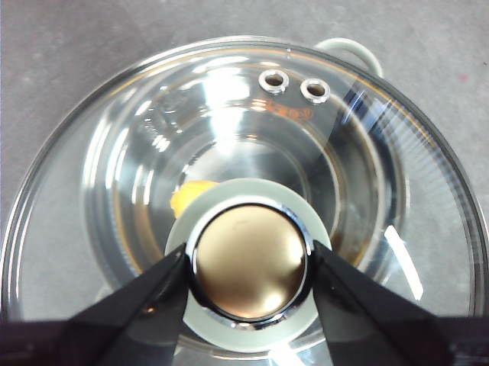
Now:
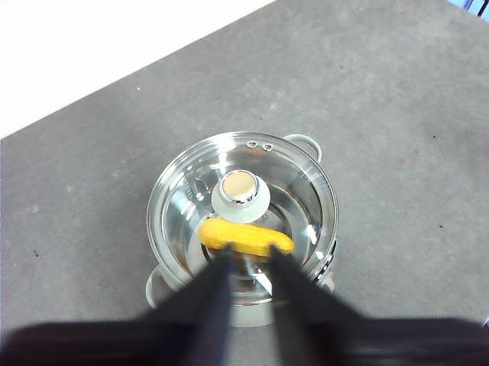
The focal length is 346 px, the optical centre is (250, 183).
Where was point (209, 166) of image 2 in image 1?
[187, 90]
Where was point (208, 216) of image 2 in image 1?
[183, 172]
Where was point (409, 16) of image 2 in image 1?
out of view
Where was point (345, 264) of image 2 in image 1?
hidden
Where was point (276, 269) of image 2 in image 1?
on the gripper
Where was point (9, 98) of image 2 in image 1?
out of view
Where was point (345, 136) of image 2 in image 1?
[390, 31]
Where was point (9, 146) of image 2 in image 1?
out of view
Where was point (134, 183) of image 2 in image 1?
[61, 94]
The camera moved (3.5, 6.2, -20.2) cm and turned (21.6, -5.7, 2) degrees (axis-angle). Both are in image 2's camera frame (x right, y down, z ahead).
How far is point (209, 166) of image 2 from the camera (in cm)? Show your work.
In image 1: (187, 90)
Lens distortion: small
Without the rotation = (187, 90) rotated by (-21.6, 5.7, -2) degrees = (223, 225)
Shift in y = 225 - 166 = 59 px
Pixels from centre = 225 - 183 = 42 px
Depth = (focal length * move down - pixels from centre * move ahead) / shift = (346 * 6.2 - 42 * (-20.2)) / 59 = (2145.2 - (-848.4)) / 59 = 2993.6 / 59 = 50.7 cm
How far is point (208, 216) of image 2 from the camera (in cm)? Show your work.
In image 1: (183, 172)
Lens distortion: small
Without the rotation = (183, 172) rotated by (-21.6, 5.7, -2) degrees = (218, 309)
Shift in y = 309 - 216 = 93 px
Pixels from centre = 309 - 183 = 126 px
Depth = (focal length * move down - pixels from centre * move ahead) / shift = (346 * 6.2 - 126 * (-20.2)) / 93 = (2145.2 - (-2545.2)) / 93 = 4690.4 / 93 = 50.4 cm
